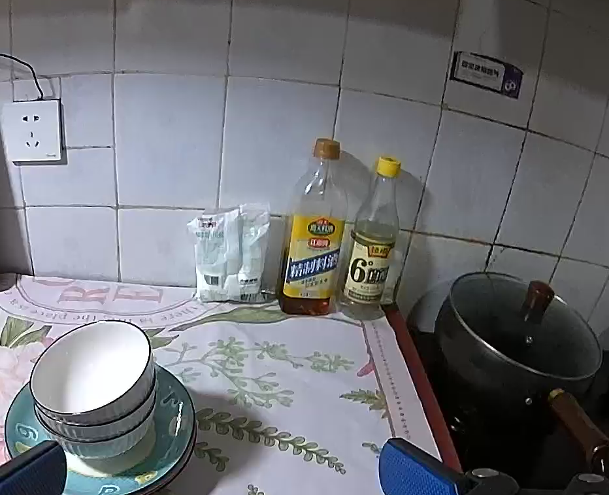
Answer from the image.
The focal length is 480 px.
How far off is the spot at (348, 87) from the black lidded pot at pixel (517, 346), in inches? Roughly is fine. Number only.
16
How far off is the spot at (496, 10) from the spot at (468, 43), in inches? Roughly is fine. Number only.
3
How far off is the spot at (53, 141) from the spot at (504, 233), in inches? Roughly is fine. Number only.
28
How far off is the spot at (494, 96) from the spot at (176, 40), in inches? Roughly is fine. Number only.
18
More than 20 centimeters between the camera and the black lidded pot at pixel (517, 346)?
yes
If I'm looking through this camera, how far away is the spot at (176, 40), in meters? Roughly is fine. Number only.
0.59
